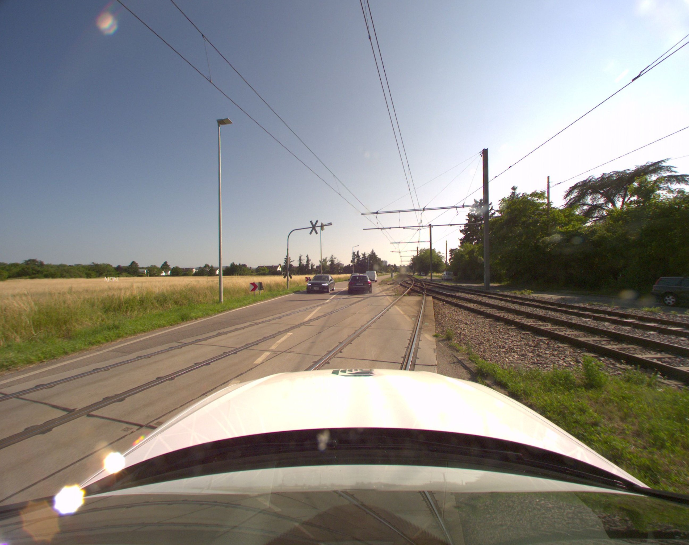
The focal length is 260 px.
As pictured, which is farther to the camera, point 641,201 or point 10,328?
point 641,201

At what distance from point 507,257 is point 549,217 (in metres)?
5.55

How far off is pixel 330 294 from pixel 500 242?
20299 millimetres

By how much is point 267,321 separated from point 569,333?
8768mm

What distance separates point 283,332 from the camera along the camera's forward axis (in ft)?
22.5

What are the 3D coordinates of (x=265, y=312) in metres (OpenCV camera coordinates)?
(-3.40, 1.64, 10.47)

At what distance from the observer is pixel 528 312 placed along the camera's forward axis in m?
9.85

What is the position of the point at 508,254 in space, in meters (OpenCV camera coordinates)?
(18.24, -1.89, 29.52)

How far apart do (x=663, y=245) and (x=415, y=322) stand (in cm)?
1810

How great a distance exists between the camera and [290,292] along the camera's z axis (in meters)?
20.0

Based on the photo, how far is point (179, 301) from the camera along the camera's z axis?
34.7 feet

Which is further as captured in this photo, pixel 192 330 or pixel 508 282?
pixel 508 282

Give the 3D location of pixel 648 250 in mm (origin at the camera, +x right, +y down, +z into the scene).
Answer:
(19376, -1330, 16669)

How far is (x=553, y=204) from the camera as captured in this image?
93.5 ft

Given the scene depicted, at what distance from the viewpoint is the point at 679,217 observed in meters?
14.6

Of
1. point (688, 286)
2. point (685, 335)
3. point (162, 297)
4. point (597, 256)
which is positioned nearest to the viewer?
point (685, 335)

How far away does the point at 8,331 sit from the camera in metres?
5.57

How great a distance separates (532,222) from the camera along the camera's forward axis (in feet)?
86.9

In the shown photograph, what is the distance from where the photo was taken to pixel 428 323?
7.55 meters

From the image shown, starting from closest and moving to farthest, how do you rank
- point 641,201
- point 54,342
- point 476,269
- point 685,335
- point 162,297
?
point 54,342, point 685,335, point 162,297, point 641,201, point 476,269

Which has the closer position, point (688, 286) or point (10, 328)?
point (10, 328)

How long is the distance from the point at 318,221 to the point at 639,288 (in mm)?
22924

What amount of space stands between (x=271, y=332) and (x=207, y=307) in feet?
15.8
